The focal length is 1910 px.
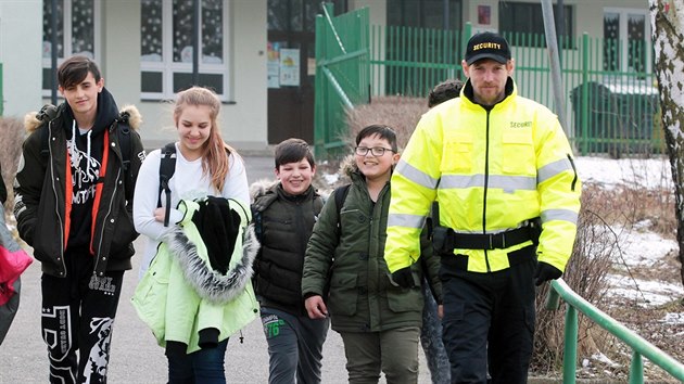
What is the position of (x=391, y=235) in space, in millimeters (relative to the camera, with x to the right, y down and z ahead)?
(207, 184, 8008)

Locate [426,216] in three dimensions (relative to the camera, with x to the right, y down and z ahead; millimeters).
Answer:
(356, 103, 8080)

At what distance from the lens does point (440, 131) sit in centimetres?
795

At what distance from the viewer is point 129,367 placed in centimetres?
1200

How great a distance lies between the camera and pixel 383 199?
9.01 meters

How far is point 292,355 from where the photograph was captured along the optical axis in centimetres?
927

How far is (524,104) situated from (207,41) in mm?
31381

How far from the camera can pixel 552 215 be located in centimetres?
763

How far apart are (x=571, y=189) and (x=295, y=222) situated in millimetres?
2045

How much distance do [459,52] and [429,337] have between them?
20.6 metres

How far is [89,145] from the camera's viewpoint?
9.04 m

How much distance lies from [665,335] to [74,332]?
5141 millimetres

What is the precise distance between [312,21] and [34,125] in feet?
104

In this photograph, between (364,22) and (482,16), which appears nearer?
(364,22)

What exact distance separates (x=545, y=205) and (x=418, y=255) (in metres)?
0.70

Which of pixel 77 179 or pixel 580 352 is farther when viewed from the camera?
pixel 580 352

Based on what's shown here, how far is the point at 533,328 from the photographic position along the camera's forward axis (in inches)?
320

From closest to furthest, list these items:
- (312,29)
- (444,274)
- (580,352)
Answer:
(444,274)
(580,352)
(312,29)

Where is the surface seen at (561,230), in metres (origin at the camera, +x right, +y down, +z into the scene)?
(0.87, 0.15, 7.53)

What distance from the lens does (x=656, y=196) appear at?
20070 mm

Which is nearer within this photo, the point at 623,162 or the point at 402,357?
the point at 402,357

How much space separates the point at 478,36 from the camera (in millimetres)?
7990

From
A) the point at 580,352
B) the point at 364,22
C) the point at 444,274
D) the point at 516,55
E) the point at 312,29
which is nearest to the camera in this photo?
the point at 444,274
